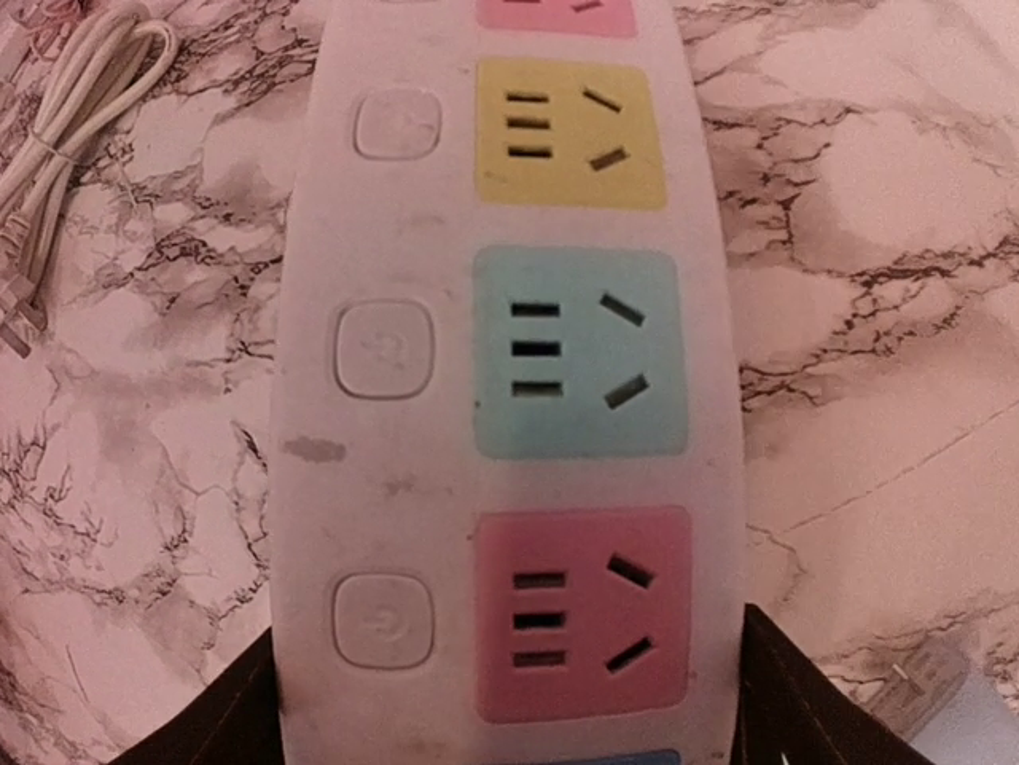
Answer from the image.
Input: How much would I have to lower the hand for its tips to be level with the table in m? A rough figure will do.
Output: 0.04 m.
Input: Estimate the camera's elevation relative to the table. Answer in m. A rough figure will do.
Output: 0.14 m.
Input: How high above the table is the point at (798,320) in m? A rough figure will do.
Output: 0.00 m.
